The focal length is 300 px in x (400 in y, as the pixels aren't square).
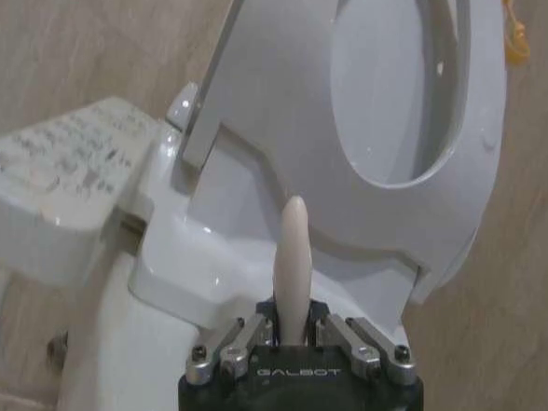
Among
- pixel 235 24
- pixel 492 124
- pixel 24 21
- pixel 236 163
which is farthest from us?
pixel 24 21

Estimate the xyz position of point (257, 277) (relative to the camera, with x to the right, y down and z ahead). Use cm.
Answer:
(-1.9, 6.1, 34.3)

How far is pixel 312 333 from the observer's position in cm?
16.9

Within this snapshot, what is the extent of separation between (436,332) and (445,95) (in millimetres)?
474

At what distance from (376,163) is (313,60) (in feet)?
0.581

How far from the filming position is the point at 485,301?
0.644 m

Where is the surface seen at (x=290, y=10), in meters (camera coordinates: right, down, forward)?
(0.015, -0.140, 0.292)

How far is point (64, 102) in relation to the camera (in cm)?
55.0

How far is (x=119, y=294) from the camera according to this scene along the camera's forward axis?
267mm

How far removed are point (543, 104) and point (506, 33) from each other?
384 millimetres

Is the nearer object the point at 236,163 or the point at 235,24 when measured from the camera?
the point at 235,24

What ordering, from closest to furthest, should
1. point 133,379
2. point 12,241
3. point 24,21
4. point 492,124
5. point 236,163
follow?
point 12,241 → point 133,379 → point 236,163 → point 492,124 → point 24,21

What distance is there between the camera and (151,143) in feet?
1.085

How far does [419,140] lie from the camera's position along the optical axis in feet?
1.462

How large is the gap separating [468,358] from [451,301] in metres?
0.107

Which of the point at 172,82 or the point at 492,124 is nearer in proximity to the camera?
the point at 492,124

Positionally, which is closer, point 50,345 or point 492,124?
point 492,124

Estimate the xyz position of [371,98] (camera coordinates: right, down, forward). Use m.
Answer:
(0.137, -0.114, 0.426)

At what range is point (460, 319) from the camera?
2.208 feet

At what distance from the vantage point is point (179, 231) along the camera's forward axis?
1.021 feet

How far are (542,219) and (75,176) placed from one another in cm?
79.6

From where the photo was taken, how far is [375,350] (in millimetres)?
122

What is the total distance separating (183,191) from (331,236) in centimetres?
18.4
